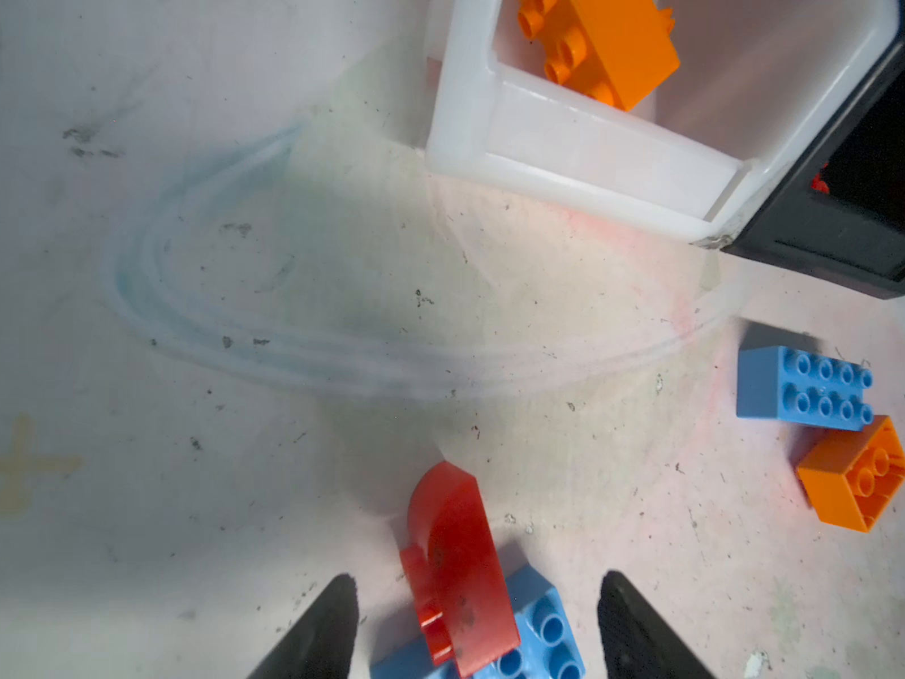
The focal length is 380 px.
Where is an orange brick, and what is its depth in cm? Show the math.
Position in the image: (853, 472)
Edge pixels: (810, 500), (904, 454)
Span in the image = √((904 - 810)² + (500 - 454)²) = 105 px
Physical span ≈ 5.5 cm
Distance from the camera = focal length · physical span / span in the image = 380 · 5.5 / 105 = 19.9 cm
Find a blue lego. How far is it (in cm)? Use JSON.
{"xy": [804, 387], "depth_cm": 17.7}
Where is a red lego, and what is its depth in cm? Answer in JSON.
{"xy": [449, 557], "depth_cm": 10.4}
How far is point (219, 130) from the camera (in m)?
0.118
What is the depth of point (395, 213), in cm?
13.5
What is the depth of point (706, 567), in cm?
17.4
